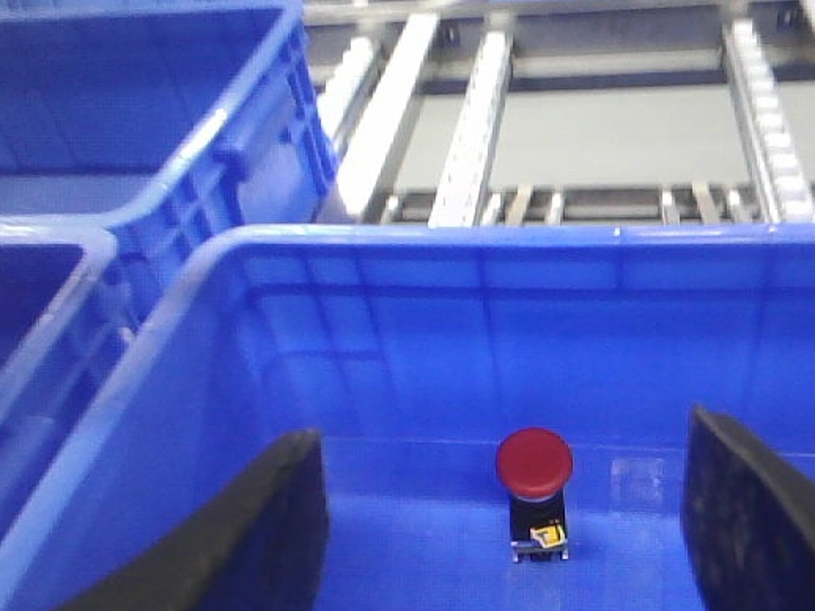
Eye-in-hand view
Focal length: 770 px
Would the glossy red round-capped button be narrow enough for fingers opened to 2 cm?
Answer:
no
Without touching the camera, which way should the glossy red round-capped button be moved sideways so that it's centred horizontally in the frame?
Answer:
left
